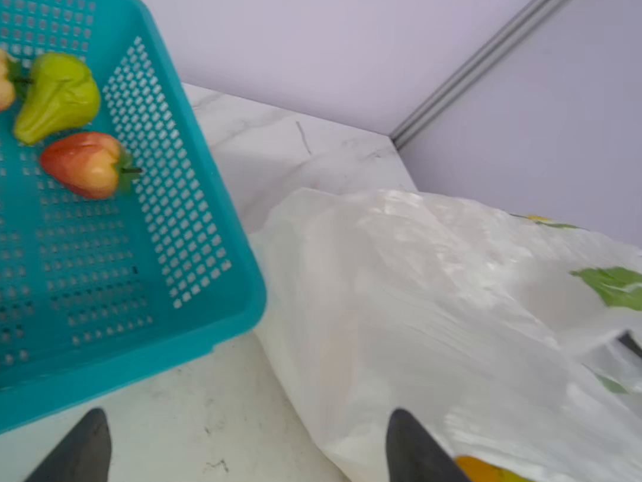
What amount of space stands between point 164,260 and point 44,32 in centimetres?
24.2

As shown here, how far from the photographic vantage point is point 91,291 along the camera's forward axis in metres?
0.312

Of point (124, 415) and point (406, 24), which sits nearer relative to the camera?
point (124, 415)

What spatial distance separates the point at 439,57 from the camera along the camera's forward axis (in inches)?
29.73

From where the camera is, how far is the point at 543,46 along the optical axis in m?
0.728

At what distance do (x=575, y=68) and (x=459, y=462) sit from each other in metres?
0.673

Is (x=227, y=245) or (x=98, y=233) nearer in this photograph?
(x=227, y=245)

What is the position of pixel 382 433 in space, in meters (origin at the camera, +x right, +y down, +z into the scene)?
(0.032, 0.102, 0.250)

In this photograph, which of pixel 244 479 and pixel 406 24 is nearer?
pixel 244 479

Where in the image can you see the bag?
(432, 298)

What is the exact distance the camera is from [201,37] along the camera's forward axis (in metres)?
0.505

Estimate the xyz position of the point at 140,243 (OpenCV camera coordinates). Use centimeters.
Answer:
(-17.2, 0.3, 35.7)

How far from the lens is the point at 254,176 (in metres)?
0.518

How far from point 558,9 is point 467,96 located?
180 millimetres

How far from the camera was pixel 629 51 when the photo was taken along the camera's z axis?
0.658 metres

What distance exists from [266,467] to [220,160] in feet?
1.041

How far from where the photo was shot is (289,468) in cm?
36.8

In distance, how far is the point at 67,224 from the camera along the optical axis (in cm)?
32.2
